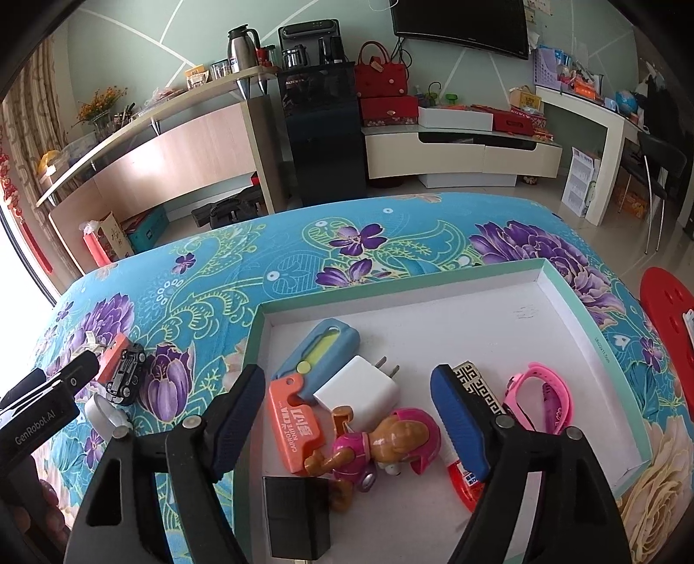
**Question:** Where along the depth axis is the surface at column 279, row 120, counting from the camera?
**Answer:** Roughly 45.9 inches.

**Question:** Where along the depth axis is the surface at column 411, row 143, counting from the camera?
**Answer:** Roughly 42.6 inches.

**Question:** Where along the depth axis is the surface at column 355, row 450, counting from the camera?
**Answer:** Roughly 5.0 inches.

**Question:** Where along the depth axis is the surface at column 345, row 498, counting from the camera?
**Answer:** Roughly 4.9 inches.

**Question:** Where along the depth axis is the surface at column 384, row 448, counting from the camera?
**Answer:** Roughly 4.8 inches.

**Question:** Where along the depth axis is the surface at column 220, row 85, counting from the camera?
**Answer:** Roughly 23.8 inches.

